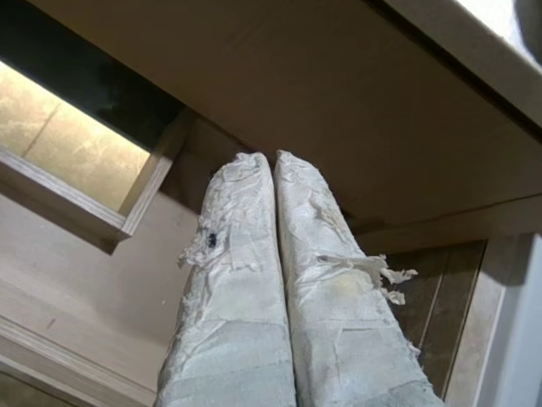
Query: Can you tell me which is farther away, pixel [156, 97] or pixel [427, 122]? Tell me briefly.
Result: pixel [156, 97]
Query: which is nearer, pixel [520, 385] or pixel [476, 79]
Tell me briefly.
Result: Pixel [476, 79], I think.
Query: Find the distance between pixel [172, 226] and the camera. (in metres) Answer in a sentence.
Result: It's 0.819m away.
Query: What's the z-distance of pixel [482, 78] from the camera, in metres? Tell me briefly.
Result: 0.435m.
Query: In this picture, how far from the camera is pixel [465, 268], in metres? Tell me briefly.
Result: Around 0.735m.
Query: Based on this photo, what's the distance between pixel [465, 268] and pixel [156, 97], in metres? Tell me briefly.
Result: Approximately 0.508m.
